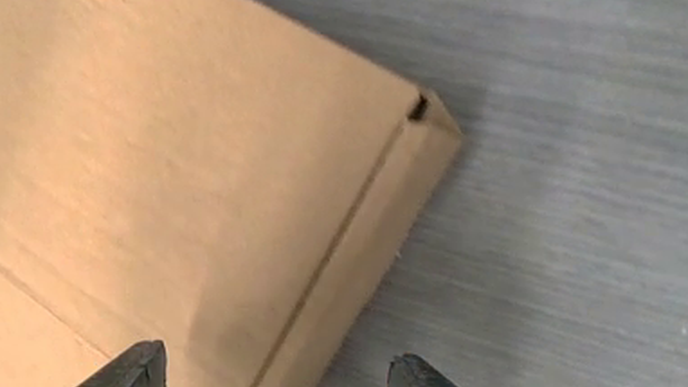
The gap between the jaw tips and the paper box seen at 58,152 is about 3.1 inches.
